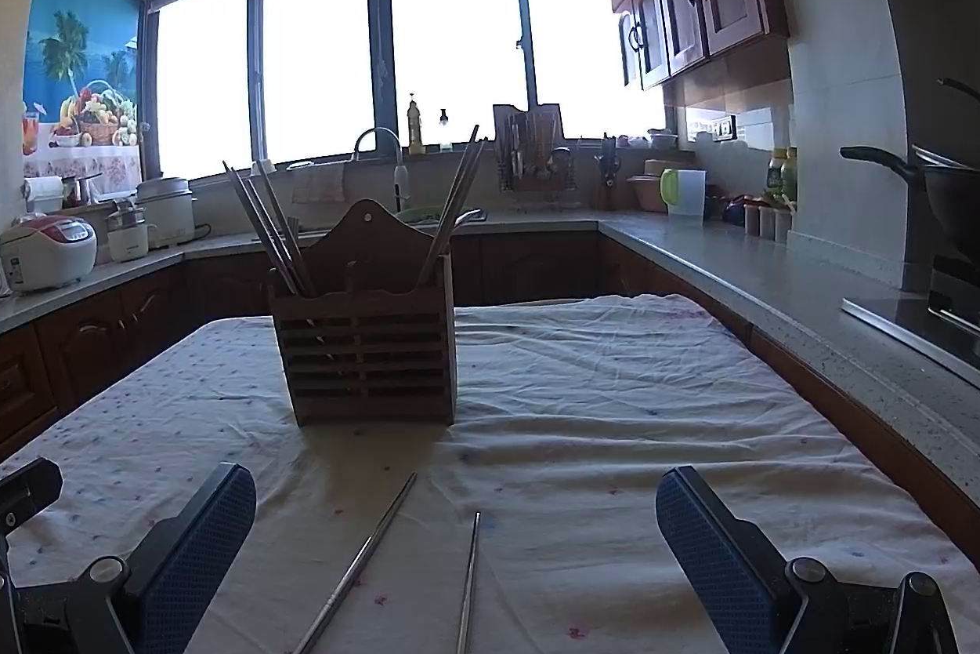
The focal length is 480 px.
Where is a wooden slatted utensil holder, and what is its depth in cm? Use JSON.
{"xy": [366, 350], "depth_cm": 38.0}
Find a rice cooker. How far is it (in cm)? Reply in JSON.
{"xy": [48, 251], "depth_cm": 98.0}
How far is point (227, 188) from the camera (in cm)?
200.9
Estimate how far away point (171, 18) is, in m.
1.896
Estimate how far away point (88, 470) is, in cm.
31.6
